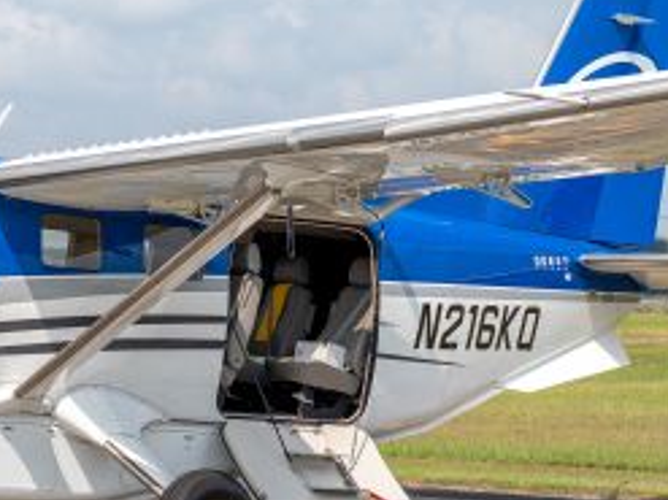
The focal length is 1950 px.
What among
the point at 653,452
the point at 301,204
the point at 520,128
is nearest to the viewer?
the point at 520,128

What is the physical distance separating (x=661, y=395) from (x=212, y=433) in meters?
31.1

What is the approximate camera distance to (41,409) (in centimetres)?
1332

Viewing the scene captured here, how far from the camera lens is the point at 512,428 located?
34.5 metres

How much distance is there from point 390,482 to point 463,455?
12.9 meters

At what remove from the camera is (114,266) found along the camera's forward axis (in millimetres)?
14003

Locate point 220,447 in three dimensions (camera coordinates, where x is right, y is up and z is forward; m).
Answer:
(-0.84, -1.46, 14.37)

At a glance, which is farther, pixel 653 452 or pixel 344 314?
pixel 653 452

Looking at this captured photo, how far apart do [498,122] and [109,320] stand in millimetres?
3188

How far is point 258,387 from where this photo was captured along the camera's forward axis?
15001mm

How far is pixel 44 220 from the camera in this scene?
13571 mm

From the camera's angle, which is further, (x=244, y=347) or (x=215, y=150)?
(x=244, y=347)

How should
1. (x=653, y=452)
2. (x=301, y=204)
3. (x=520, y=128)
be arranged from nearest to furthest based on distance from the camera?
(x=520, y=128), (x=301, y=204), (x=653, y=452)

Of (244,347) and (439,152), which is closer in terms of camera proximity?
(439,152)

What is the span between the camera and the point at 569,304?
1743cm

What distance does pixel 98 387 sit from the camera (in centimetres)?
1366

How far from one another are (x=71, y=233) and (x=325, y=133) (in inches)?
100

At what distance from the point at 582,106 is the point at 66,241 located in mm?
4193

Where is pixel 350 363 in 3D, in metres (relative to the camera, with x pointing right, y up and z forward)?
(0.13, -0.89, 15.35)

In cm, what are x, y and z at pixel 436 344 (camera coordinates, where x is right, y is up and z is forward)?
(84, -78, 1618)

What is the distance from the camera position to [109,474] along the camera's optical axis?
13.7m

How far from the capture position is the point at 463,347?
54.0ft

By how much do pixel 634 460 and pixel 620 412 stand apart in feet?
39.6
